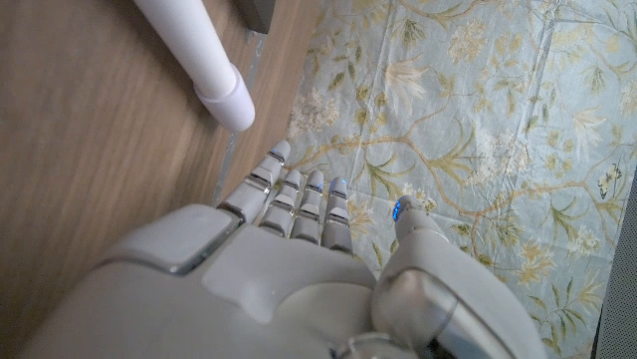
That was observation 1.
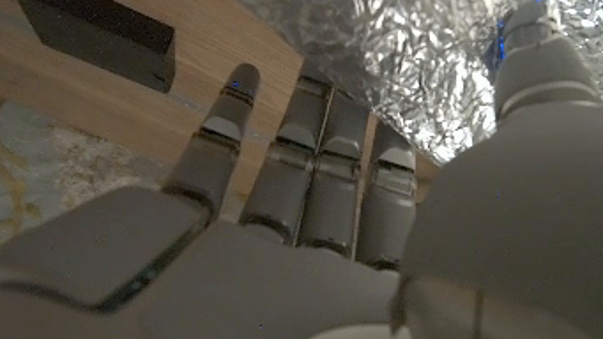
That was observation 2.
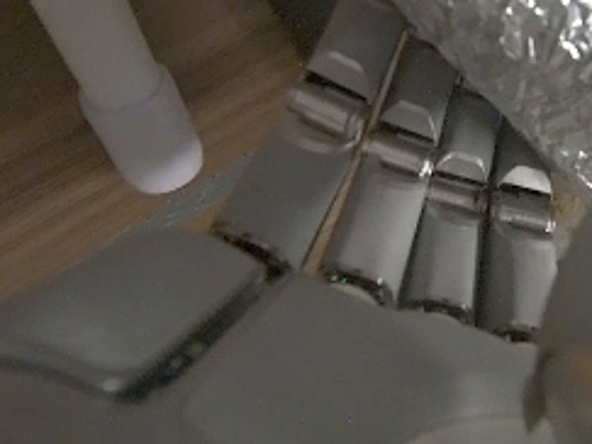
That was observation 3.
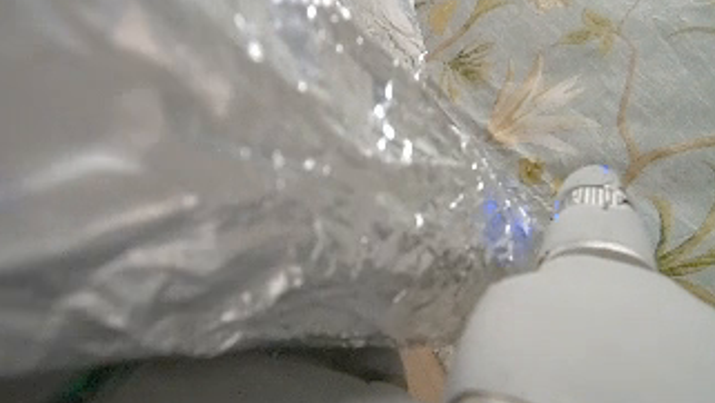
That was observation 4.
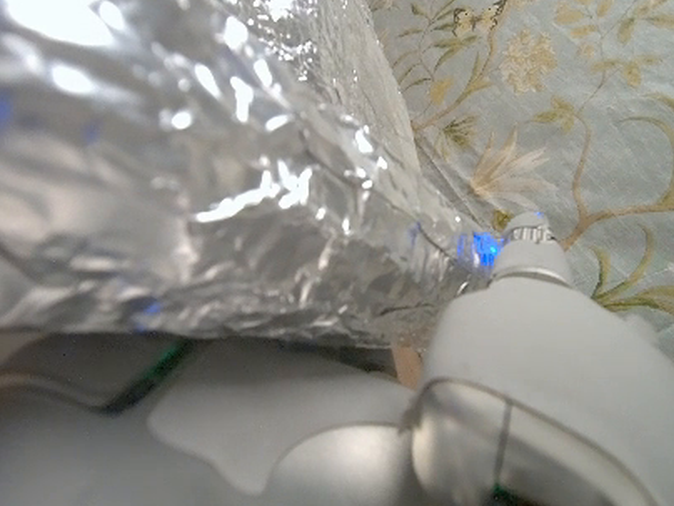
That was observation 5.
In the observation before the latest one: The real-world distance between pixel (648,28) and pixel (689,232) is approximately 18.9 cm.
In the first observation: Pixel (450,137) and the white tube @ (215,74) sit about 49.4 cm from each other.
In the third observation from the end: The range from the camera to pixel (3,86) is 25.3 cm.
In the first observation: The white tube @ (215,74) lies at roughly 14.0 cm from the camera.
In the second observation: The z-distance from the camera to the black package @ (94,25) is 27.7 cm.
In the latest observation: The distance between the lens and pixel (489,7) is 57.0 cm.
